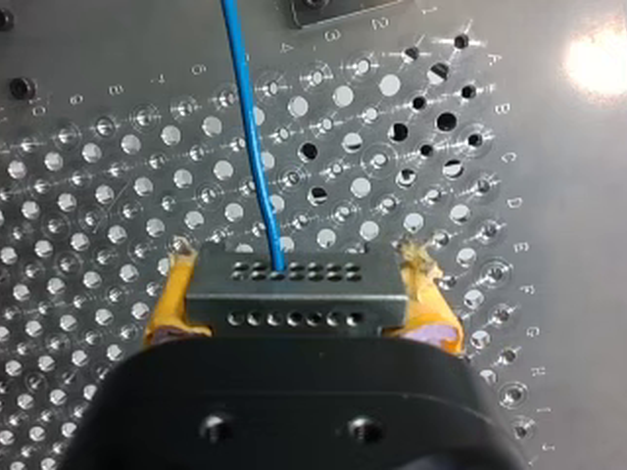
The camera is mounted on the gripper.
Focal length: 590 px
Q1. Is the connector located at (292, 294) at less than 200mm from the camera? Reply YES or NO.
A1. YES

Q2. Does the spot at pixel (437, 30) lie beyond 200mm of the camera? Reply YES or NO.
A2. YES

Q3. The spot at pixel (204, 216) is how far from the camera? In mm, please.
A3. 278mm

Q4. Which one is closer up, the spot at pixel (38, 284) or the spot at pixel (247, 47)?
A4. the spot at pixel (247, 47)

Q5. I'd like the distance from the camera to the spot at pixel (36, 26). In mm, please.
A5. 263mm

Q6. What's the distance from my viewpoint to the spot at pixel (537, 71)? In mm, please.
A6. 245mm

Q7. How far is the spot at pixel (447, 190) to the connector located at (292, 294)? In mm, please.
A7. 167mm

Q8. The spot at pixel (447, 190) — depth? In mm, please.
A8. 261mm

